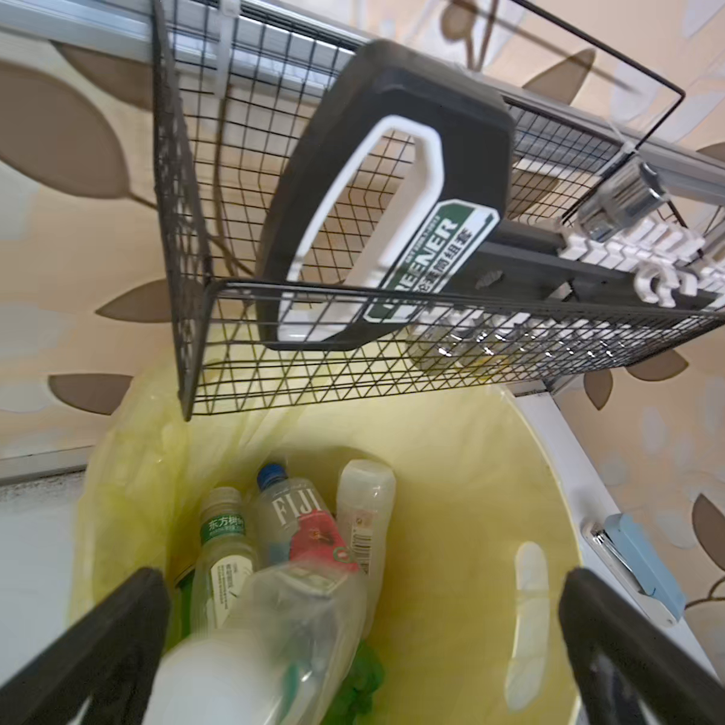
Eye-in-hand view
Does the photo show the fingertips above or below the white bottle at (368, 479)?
below
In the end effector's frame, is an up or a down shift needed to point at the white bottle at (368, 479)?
down
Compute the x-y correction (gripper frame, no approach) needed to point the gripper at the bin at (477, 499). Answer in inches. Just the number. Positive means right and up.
(3.5, -5.7)
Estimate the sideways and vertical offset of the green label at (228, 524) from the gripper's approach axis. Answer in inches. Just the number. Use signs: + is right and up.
(-3.7, -5.2)
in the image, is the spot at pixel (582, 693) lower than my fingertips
yes
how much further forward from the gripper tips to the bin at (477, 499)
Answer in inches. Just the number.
6.8
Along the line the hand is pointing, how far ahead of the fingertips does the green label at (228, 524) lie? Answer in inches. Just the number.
5.5
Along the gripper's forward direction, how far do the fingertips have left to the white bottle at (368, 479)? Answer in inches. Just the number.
8.3
